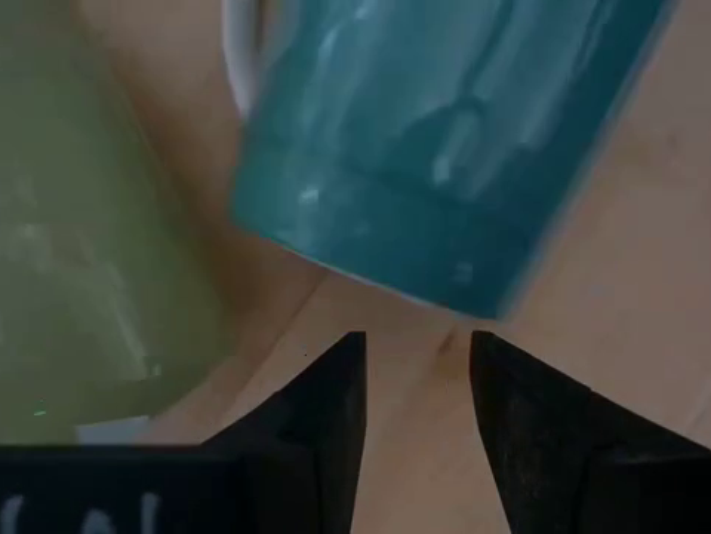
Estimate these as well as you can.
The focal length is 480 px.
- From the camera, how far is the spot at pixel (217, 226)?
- 17cm.
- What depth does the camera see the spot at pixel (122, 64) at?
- 17cm.
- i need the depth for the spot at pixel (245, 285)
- 17cm.
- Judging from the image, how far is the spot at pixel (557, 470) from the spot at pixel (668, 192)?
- 15cm.
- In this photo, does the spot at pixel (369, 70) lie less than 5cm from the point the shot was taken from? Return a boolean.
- False
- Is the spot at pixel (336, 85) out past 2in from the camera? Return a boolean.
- True
